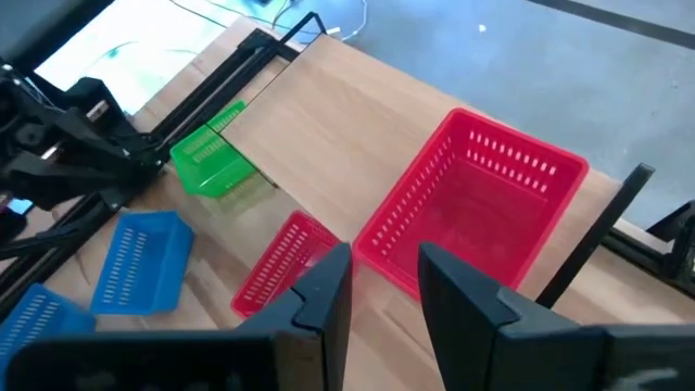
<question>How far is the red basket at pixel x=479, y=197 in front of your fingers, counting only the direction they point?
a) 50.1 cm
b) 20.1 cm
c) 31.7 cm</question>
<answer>b)</answer>
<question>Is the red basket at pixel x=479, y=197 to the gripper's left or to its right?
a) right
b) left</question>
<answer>a)</answer>
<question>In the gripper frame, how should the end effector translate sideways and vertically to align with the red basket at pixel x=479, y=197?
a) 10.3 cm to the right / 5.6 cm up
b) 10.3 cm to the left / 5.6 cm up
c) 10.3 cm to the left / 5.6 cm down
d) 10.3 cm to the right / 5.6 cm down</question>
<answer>d)</answer>
